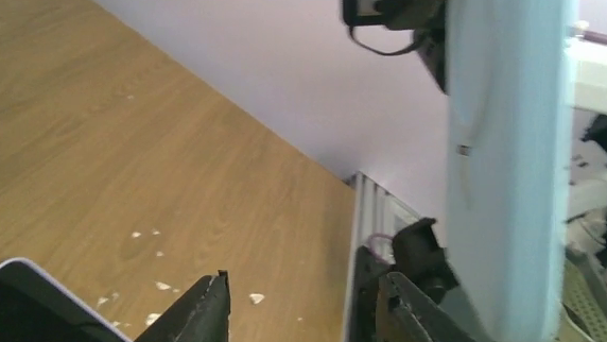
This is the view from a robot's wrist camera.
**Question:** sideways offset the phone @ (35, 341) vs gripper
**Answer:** Estimate: 0.195m left.

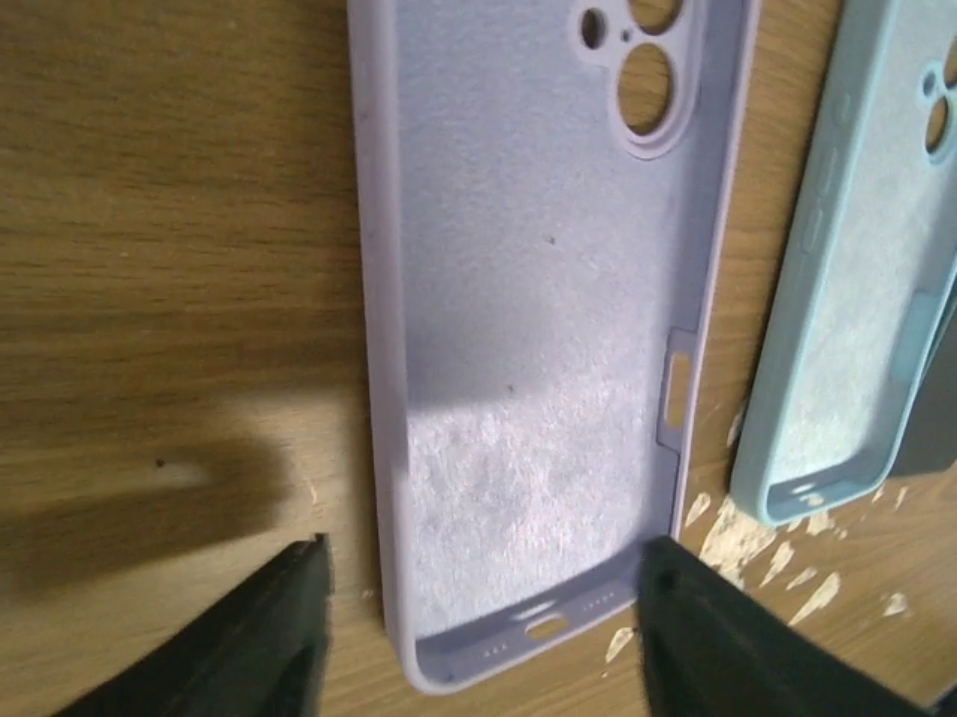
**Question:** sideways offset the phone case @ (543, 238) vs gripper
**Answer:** Estimate: 0.012m right.

